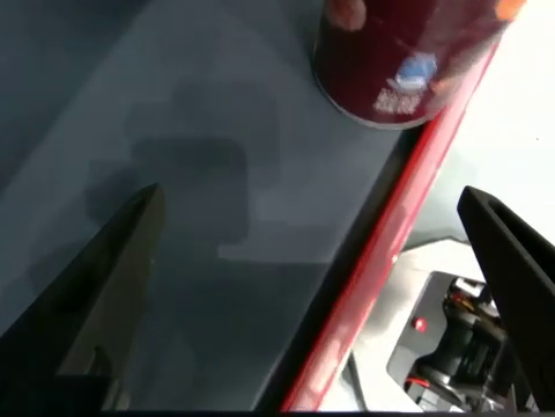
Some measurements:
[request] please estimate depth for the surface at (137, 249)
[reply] 4.0 in.
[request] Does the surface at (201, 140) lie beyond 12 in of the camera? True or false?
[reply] False.
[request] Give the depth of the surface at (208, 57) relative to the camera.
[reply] 7.1 in.
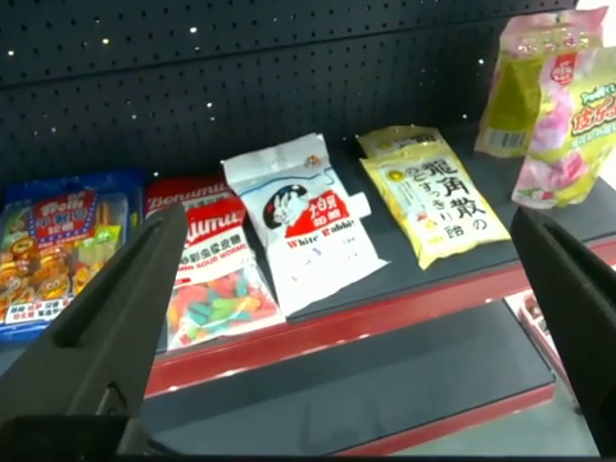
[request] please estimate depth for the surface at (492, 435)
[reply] 33.5 in.
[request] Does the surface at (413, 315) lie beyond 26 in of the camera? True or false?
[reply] False.
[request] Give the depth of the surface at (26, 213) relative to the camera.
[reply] 21.0 in.
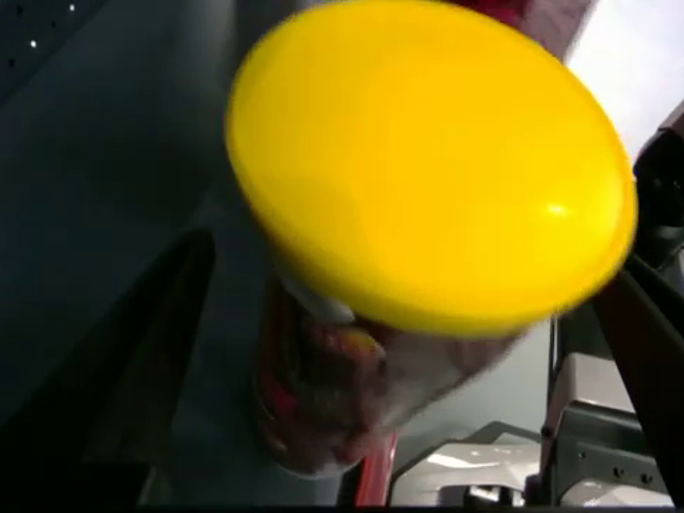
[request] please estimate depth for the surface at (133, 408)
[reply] 3.2 in.
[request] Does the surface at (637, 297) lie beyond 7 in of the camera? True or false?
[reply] False.
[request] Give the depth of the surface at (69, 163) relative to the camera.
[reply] 12.4 in.
